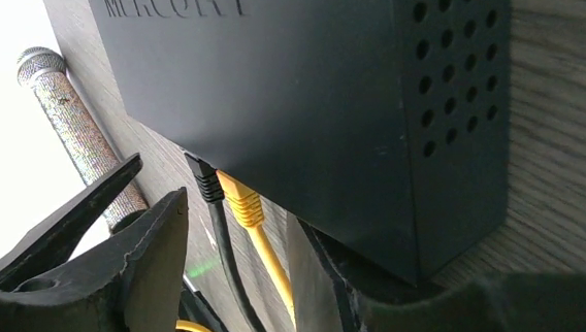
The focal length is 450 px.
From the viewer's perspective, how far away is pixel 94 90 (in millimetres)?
378

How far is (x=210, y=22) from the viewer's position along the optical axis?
0.307ft

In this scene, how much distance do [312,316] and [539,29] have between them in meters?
0.064

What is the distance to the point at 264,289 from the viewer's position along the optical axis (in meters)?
0.218

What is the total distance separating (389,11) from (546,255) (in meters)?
0.054

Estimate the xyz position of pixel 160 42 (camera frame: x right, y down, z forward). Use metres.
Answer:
(-0.037, -0.034, 0.119)

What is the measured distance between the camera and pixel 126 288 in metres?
0.073

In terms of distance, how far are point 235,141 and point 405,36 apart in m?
0.057

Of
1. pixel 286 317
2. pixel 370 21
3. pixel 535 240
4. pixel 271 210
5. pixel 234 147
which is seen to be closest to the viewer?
pixel 370 21

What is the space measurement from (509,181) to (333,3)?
0.045 metres

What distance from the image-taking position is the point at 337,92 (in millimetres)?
73

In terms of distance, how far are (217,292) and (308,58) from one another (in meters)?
0.256

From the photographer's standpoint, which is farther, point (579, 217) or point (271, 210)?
point (271, 210)

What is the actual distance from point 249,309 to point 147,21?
146mm

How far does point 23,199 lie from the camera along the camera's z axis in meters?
0.585

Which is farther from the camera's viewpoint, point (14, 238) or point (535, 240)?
point (14, 238)

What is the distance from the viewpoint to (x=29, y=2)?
1.542 feet

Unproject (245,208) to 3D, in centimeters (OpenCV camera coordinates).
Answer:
(-1.7, 1.5, 15.6)

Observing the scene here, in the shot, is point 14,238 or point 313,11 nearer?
point 313,11

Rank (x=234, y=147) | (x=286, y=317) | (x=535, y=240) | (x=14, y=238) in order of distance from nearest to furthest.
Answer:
(x=535, y=240) → (x=234, y=147) → (x=286, y=317) → (x=14, y=238)

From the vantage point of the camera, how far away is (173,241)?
11.8 cm

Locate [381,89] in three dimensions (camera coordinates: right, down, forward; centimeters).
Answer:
(1.3, -1.1, 6.6)

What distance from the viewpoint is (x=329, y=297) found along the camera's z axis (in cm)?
7.4
